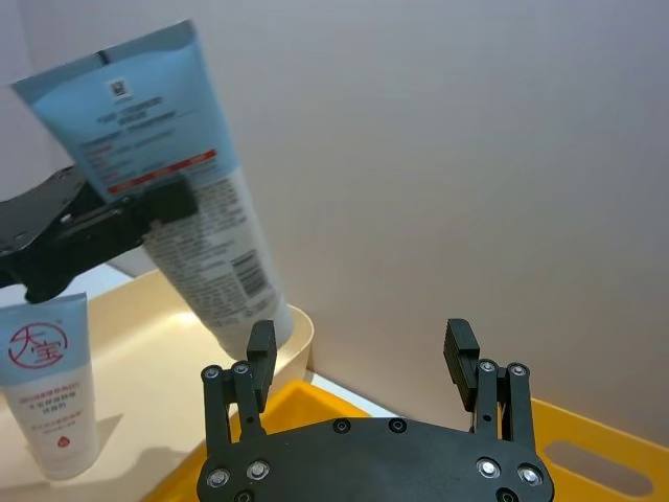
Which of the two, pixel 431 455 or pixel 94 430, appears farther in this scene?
pixel 94 430

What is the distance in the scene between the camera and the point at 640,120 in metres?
0.27

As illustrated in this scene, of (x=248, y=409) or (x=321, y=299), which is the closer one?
(x=248, y=409)

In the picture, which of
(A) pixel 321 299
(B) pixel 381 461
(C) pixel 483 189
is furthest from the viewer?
(A) pixel 321 299

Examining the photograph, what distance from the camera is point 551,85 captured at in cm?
29.3

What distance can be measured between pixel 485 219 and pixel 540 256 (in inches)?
2.13

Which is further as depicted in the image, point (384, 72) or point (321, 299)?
point (321, 299)

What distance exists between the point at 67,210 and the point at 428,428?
0.17 m

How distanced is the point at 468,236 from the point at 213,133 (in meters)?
0.25

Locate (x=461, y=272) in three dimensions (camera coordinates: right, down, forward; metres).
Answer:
(0.116, 0.020, 0.380)

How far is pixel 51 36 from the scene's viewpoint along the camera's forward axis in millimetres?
591

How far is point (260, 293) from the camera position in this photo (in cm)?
23.2

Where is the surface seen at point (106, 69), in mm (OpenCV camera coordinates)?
(-94, -74, 165)

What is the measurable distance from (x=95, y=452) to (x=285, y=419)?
18.2 cm

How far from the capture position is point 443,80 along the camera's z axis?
0.33m

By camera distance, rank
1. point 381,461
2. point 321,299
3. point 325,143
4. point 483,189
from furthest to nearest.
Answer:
point 321,299 → point 325,143 → point 483,189 → point 381,461

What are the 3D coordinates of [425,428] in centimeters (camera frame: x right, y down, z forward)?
(2.6, 5.1, 11.9)

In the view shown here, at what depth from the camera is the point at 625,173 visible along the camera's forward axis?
11.33 inches

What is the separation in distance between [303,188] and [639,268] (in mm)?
306

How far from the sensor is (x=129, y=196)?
18.4 centimetres

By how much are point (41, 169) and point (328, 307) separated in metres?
0.55

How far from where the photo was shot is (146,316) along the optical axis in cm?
55.6

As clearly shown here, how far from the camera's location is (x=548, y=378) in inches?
14.56
